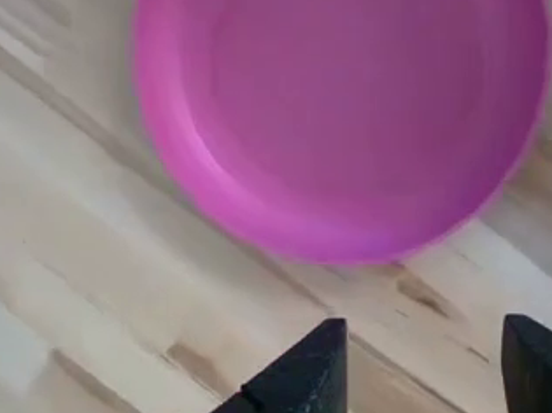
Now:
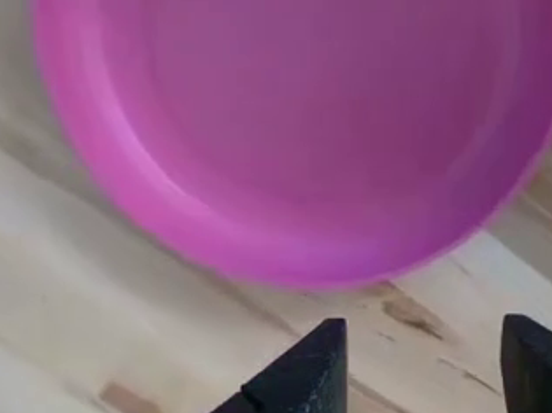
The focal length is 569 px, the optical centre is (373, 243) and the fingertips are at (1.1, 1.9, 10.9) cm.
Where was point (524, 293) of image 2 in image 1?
[518, 278]
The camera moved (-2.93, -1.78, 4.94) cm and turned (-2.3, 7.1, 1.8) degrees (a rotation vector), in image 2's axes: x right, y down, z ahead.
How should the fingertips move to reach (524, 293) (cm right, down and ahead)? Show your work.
Same point in image 1: (518, 278)
Lens distortion: small
Corrected for the turn = (518, 278) rotated by (2.3, -7.1, -1.8) degrees = (445, 251)
Parallax in x = 445 - 524 = -79 px
Pixels from centre = 445 - 373 = 72 px
Depth = (focal length * move right - pixels from centre * move ahead) / parallax = (569 * (-2.93) - 72 * 4.94) / (-79) = (-1667.17 - 355.68) / (-79) = -2022.85 / (-79) = 25.6 cm
Right of the camera = (x - centre x) * depth / focal length = (524 - 373) * 25.6 / 569 = 6.8 cm
Down from the camera = (y - centre y) * depth / focal length = (293 - 243) * 25.6 / 569 = 2.2 cm
Offset = (right, down, depth) - fingertips = (6.8, 2.2, 25.6) - (1.1, 1.9, 10.9) = (5.7, 0.3, 14.7) cm
Would closing now pinch that exact spot? no
